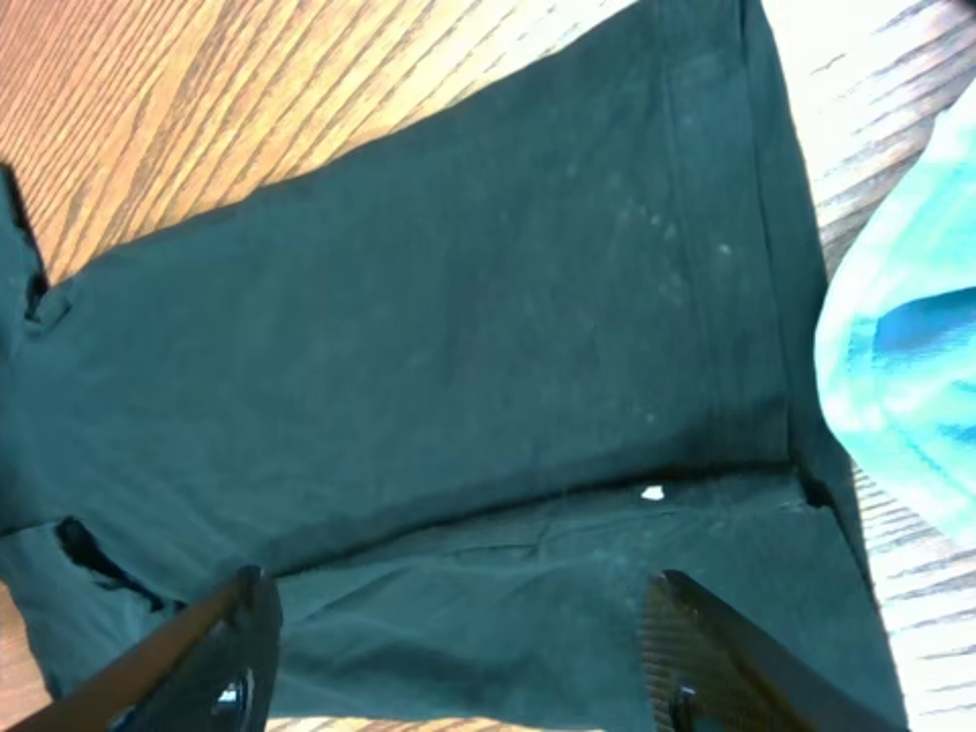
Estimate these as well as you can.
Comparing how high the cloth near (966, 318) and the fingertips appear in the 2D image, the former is higher.
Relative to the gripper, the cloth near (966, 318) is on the right.
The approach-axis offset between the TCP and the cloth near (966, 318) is 8.1 cm.
